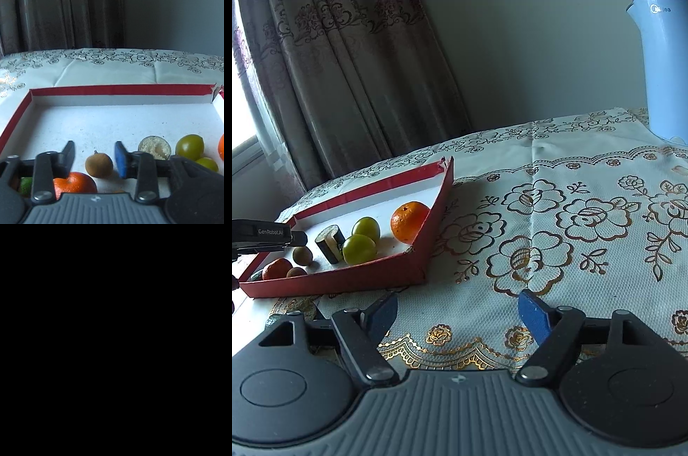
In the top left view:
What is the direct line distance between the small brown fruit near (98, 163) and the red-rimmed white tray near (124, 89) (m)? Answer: 0.14 m
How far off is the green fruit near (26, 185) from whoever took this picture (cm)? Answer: 14 cm
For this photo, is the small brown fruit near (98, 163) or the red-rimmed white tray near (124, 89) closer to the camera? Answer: The small brown fruit
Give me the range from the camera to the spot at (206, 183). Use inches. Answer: 3 in
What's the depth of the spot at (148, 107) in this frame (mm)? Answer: 277 mm
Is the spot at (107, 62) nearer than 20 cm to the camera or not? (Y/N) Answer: N
